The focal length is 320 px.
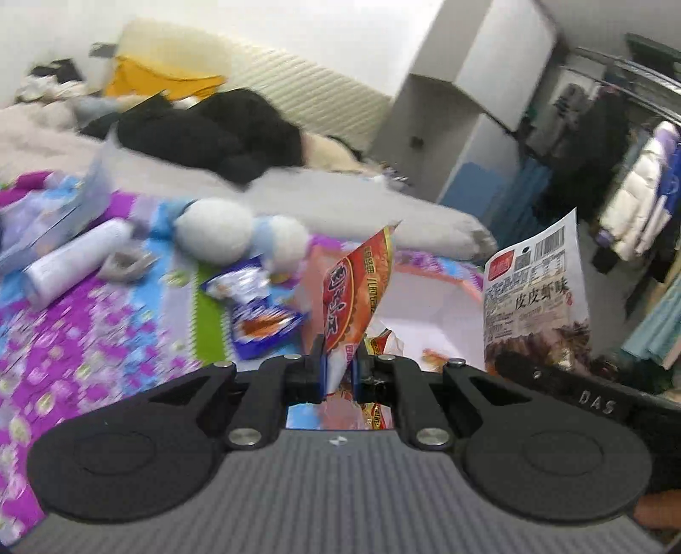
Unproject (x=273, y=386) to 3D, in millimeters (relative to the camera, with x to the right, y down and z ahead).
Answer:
(-18, 33, 83)

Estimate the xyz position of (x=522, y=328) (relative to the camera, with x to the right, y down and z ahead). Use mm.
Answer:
(125, 42, 189)

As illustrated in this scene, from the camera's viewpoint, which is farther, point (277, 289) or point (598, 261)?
point (598, 261)

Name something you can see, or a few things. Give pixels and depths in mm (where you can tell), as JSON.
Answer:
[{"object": "white-and-blue plush toy", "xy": [238, 239], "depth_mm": 482}, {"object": "clear plastic bag", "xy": [64, 205]}, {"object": "grey duvet", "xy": [362, 205], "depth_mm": 940}, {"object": "white cabinet", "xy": [481, 77], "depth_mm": 1608}, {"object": "white tube", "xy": [77, 264], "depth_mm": 323}, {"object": "purple-blue-green patterned sheet", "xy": [85, 354], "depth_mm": 264}]

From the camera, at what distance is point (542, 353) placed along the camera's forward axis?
16.8cm

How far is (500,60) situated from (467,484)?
2293 mm

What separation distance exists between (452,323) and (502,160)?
2.020 m

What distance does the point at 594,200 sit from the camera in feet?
4.363

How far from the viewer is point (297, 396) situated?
0.311 ft

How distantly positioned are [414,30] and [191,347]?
2407 millimetres

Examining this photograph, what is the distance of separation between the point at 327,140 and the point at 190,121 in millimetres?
725

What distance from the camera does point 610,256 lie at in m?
1.380

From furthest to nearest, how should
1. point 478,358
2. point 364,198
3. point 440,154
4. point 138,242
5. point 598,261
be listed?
point 440,154 → point 598,261 → point 364,198 → point 478,358 → point 138,242

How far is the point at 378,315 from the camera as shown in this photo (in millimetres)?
596

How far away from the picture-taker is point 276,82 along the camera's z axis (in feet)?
5.434

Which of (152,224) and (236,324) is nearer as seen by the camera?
(236,324)

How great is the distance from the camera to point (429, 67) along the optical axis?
1.749 m

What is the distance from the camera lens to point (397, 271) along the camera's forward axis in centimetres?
55.4
